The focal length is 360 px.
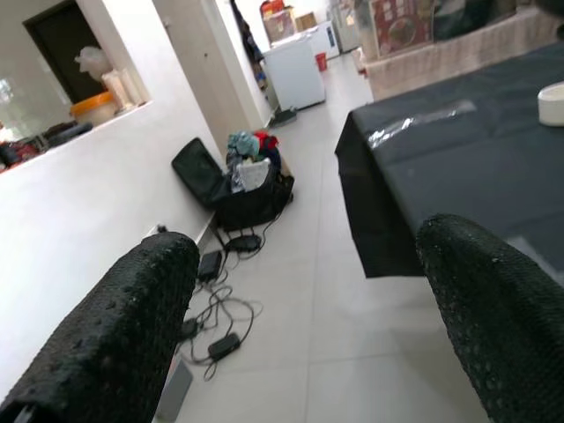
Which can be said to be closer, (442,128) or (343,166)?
(442,128)

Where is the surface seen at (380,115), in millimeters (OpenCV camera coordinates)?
(192, -196, 712)

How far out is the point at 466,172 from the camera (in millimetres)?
428

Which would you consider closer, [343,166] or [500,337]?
[500,337]

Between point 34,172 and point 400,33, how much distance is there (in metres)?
1.268

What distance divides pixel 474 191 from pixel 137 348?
40.4cm

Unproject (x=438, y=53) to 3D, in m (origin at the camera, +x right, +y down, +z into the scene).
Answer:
(0.515, -0.533, 1.180)

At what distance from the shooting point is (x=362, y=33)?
1.245m

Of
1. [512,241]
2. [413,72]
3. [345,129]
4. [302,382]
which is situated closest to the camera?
[512,241]

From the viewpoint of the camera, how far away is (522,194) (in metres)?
0.359

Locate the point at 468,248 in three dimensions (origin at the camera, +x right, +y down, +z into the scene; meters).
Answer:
(0.041, 0.008, 0.079)

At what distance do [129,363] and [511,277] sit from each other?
0.236 feet

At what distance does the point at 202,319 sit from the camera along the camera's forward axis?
146.0 centimetres

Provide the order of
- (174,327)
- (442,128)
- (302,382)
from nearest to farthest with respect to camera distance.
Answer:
(174,327), (442,128), (302,382)

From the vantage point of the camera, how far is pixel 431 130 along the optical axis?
1.845 feet

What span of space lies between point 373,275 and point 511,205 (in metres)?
0.572

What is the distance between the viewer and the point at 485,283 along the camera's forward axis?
0.072 metres

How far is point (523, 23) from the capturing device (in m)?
1.107

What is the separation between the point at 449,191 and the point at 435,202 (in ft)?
0.079

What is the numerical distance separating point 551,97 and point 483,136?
0.279ft

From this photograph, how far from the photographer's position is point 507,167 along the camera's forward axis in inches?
16.01

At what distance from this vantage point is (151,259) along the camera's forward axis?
79 millimetres

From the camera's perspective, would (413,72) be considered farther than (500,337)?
Yes
